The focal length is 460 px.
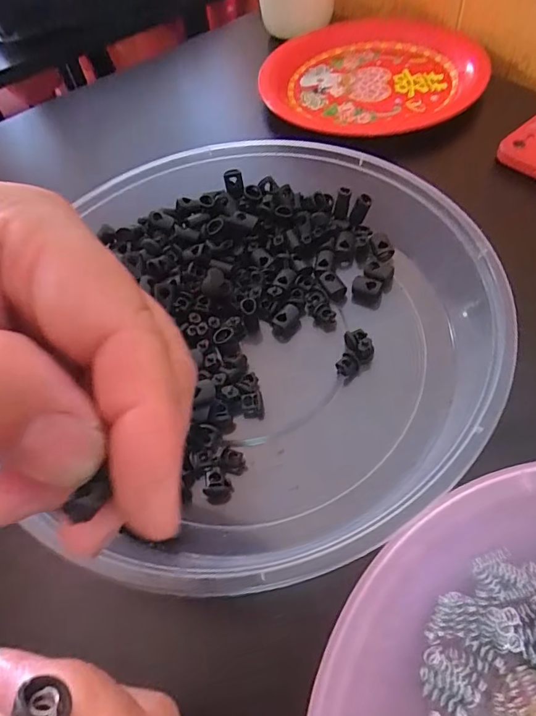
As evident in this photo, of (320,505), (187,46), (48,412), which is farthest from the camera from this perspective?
(187,46)

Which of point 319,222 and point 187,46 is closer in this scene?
point 319,222

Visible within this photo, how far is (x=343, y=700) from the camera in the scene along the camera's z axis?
131mm

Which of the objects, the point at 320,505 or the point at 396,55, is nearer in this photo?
the point at 320,505

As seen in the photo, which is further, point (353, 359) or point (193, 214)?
point (193, 214)

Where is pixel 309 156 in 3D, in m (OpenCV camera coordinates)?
(0.023, -0.113, 0.261)

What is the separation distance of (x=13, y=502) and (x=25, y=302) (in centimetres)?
4.6

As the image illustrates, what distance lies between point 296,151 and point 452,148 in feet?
0.43

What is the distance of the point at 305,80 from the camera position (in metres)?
0.37

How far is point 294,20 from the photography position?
406mm

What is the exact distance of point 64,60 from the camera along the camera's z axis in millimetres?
596

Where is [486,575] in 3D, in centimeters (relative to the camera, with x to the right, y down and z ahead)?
(7.4, 7.4, 15.7)

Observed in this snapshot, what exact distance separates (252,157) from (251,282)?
0.258 ft

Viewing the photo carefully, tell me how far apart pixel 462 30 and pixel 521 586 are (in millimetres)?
403

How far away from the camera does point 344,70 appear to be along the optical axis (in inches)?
14.59

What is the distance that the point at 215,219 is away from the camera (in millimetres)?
261

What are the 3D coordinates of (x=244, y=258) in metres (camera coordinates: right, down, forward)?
(-0.013, -0.055, 0.258)

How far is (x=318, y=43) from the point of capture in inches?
14.87

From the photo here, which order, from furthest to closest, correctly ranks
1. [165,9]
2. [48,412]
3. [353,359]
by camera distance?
[165,9]
[353,359]
[48,412]

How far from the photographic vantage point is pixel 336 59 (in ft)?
1.24

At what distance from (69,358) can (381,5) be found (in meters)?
0.46

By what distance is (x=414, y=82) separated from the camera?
0.35 metres

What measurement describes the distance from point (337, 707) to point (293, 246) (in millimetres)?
205
